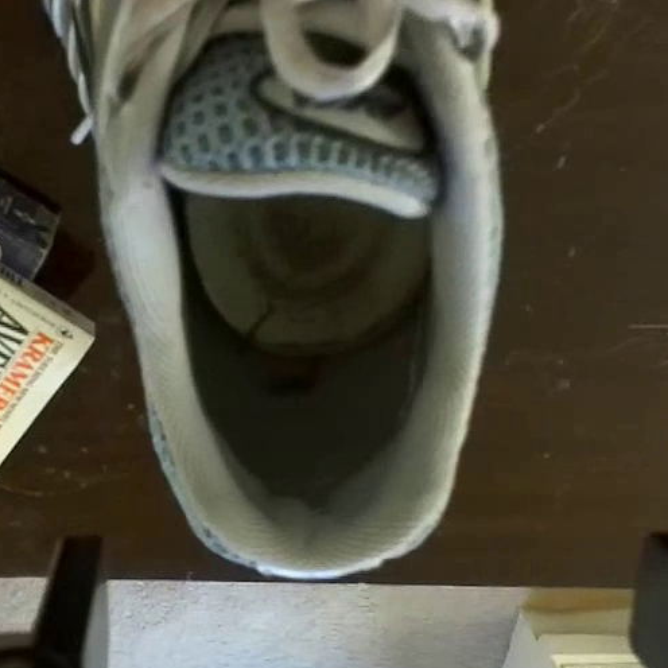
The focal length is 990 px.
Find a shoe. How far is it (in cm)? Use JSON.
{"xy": [278, 72], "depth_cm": 15.0}
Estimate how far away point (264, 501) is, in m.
0.21
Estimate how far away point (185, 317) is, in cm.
20.1
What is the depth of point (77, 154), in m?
0.38
